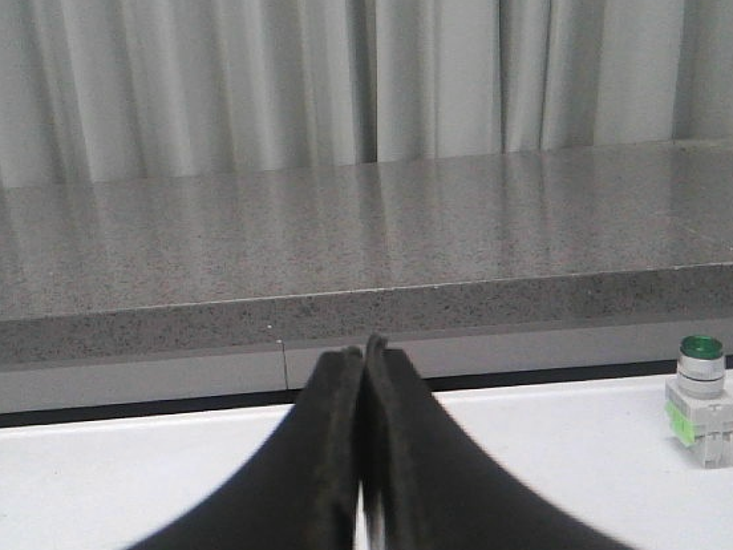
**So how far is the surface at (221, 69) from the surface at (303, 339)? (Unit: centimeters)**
around 70.4cm

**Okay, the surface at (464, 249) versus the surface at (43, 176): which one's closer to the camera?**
the surface at (464, 249)

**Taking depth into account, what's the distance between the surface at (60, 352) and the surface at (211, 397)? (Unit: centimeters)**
around 12.6cm

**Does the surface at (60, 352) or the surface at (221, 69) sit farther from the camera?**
the surface at (221, 69)

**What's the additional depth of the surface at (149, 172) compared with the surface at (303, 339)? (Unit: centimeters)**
around 61.7cm

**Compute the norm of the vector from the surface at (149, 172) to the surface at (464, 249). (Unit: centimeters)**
around 74.2cm

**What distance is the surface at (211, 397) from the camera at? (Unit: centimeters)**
around 56.1cm

